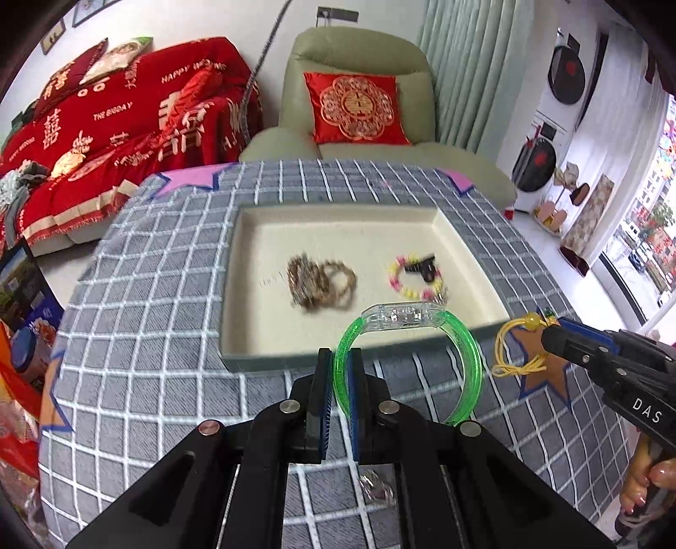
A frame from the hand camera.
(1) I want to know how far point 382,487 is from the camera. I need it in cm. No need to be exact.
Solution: Around 15 centimeters.
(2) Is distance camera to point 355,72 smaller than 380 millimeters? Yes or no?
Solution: No.
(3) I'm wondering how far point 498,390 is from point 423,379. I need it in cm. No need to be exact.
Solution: Around 9 centimeters.
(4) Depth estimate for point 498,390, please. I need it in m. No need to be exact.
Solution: Around 0.22 meters.
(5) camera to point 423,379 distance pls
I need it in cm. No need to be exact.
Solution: Around 22 centimeters.
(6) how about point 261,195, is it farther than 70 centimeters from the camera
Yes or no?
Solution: No.
